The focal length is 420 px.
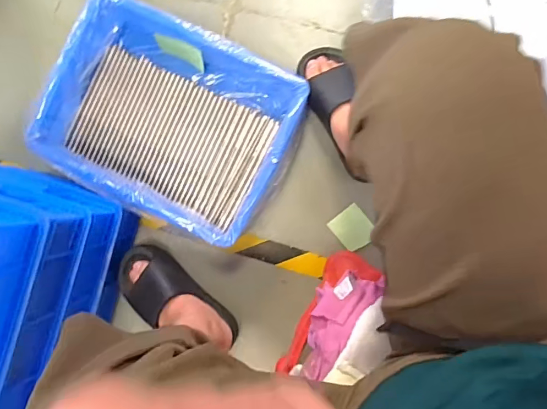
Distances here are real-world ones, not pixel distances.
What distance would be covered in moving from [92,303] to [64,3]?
592 millimetres

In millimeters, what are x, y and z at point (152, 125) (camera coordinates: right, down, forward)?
(-228, -149, 778)

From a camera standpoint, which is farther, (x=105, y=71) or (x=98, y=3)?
(x=105, y=71)

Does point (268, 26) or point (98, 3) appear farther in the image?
point (268, 26)

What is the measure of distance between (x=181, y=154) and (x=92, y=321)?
0.358 metres

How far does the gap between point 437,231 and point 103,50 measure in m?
0.665

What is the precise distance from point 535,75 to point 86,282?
2.071ft

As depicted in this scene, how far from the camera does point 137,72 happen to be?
760mm

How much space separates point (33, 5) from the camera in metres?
0.780

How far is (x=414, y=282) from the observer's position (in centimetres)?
37.9

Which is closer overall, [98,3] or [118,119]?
[98,3]

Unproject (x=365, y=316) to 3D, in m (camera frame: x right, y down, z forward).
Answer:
(0.114, 0.139, 0.536)

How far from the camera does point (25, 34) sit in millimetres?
768

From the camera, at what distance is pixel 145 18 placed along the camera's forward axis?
2.271ft

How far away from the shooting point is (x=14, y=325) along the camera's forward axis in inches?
19.75

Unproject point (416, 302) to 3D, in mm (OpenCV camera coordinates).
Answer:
(126, 86, 382)

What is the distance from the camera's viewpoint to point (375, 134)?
36.1cm

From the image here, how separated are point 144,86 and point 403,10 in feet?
1.517

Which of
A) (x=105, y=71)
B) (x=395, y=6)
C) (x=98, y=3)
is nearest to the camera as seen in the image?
(x=395, y=6)

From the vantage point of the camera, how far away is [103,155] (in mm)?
769

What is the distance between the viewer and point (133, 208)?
0.694 meters

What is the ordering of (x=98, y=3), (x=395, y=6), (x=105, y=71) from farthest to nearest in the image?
(x=105, y=71), (x=98, y=3), (x=395, y=6)

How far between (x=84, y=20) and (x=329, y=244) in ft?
1.891
